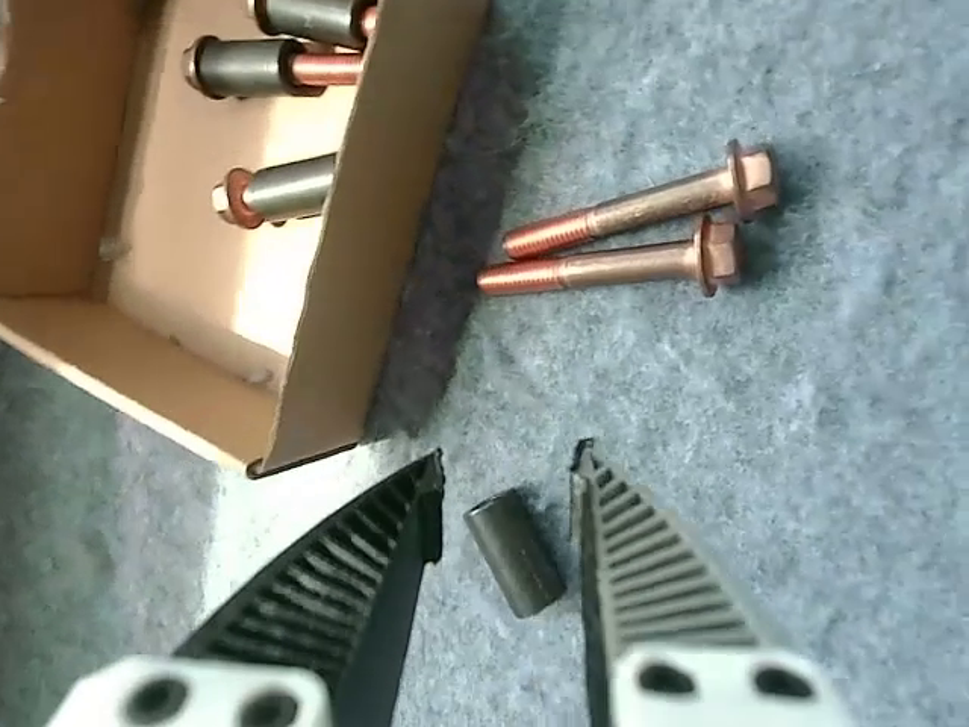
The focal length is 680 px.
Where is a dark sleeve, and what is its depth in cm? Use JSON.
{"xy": [515, 552], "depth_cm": 19.9}
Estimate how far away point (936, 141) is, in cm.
15.9
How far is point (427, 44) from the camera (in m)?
0.188
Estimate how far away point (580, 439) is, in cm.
20.2
